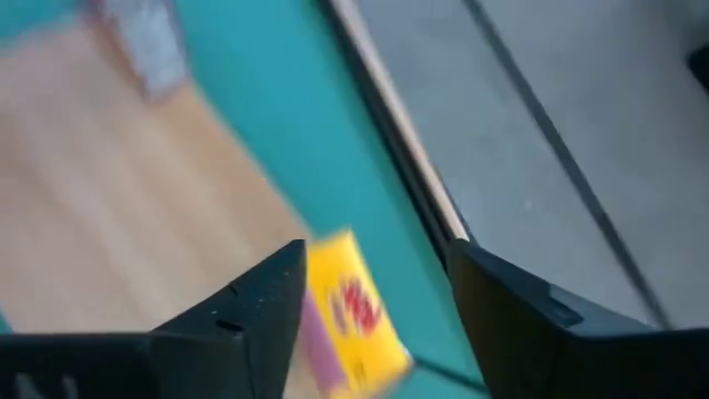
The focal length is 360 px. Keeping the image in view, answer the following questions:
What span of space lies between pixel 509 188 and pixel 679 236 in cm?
75.8

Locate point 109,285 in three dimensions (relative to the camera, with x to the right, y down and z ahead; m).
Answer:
(-0.174, 0.063, 0.255)

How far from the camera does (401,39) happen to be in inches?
59.72

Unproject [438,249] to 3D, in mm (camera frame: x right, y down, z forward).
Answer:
(78, 50, 344)

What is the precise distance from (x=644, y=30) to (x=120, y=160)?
92.14 inches

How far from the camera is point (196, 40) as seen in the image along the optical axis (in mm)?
365

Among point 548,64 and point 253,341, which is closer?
point 253,341

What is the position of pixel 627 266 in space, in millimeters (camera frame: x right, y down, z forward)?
(1051, 270, 1392)

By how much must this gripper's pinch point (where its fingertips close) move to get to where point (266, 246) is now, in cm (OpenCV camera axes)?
(-8.0, 2.0, 17.3)

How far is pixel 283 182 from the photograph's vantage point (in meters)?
0.338

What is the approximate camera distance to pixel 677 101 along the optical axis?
1685 mm

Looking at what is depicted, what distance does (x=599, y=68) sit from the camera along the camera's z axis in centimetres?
165.9

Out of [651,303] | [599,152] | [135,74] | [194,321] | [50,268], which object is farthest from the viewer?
[599,152]

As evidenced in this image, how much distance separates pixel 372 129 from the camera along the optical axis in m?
0.372

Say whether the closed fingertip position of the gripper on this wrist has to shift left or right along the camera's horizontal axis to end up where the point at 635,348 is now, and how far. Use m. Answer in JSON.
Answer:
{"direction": "right", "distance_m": 0.025}

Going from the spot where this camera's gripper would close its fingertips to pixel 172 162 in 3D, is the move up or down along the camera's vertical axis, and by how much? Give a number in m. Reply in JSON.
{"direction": "up", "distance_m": 0.046}

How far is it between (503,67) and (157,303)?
1650 millimetres

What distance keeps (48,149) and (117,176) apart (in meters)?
0.055

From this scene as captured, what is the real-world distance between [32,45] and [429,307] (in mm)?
398

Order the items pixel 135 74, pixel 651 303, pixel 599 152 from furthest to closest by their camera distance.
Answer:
pixel 599 152
pixel 651 303
pixel 135 74

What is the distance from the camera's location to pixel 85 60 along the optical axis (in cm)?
29.9

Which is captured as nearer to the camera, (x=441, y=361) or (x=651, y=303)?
(x=441, y=361)

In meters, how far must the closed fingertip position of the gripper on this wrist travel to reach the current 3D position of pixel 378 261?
0.226

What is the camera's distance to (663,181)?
1537 millimetres

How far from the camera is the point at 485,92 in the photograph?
1511 mm

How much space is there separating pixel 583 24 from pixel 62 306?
214.5 centimetres
